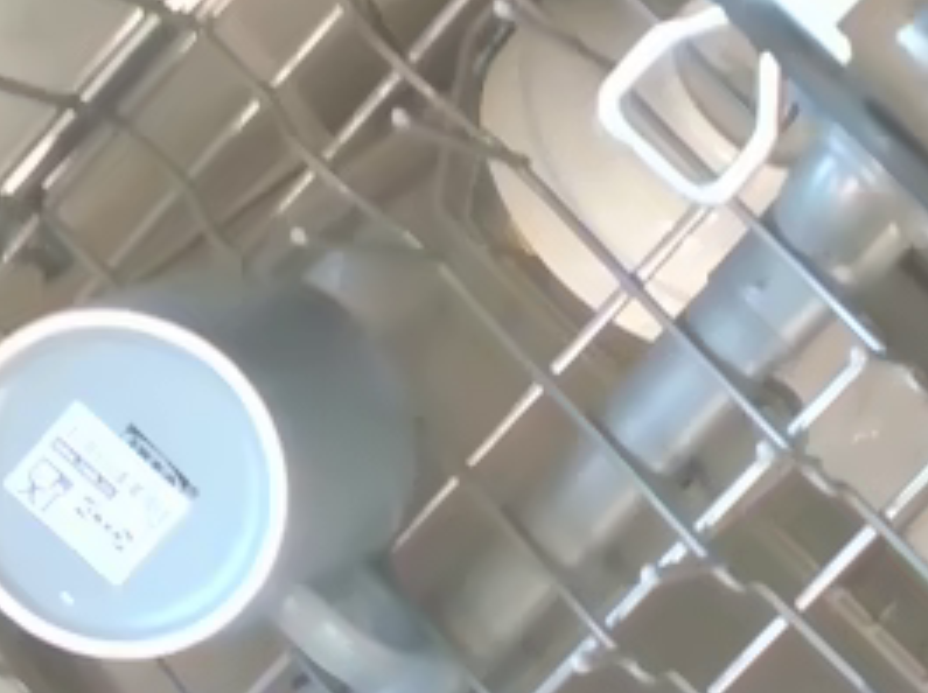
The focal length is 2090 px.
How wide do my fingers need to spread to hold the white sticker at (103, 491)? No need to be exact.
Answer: Roughly 3 cm.
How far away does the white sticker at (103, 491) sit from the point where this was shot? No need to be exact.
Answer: Somewhere near 45 cm.
